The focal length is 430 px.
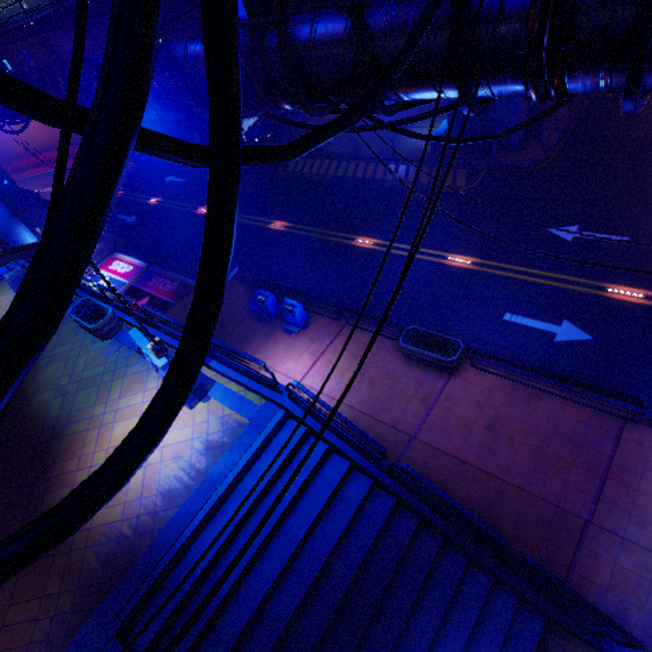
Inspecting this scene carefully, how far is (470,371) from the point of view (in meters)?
15.7

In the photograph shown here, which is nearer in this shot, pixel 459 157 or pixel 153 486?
pixel 153 486

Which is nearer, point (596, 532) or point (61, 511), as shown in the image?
point (61, 511)

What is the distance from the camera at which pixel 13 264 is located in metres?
21.6

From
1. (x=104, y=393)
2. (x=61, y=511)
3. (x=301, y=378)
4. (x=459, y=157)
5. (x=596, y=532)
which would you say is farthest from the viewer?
(x=459, y=157)

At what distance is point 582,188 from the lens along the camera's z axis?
2138 cm

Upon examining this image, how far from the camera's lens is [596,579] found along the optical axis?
433 inches

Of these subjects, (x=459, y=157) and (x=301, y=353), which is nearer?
(x=301, y=353)

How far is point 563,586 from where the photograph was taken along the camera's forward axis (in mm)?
9141

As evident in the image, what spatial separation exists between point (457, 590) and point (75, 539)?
9375 millimetres

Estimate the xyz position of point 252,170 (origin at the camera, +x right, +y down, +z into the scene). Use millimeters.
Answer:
(-5810, -11927, 32323)

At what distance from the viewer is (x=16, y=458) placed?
12221mm

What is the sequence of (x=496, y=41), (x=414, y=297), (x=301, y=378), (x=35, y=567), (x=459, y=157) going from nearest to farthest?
(x=496, y=41) < (x=35, y=567) < (x=301, y=378) < (x=414, y=297) < (x=459, y=157)

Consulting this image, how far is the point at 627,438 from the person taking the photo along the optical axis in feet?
42.9

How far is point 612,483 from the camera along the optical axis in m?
12.4

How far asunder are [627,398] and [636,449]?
1.83 meters

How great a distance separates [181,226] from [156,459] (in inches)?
856

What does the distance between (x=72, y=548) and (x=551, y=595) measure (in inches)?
444

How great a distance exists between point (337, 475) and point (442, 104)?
2917 cm

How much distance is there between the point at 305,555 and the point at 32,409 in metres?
10.3

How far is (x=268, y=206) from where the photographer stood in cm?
2792

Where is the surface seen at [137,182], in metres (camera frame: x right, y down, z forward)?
(-17.08, -12.90, 36.96)

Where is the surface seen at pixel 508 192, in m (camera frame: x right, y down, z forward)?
(9.18, -6.82, 22.57)
